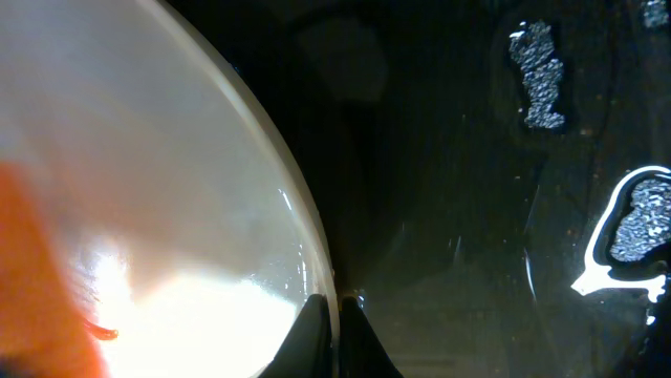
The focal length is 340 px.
distance from camera to the point at (352, 153) - 8 cm
the point at (627, 250) vs the point at (208, 242) nearer camera - the point at (627, 250)
deeper object, the point at (238, 204) vs the point at (317, 144) - the point at (238, 204)
the point at (273, 173) to the point at (96, 201) dist - 7 cm
depth order the point at (96, 201) vs the point at (273, 173) - farther - the point at (96, 201)
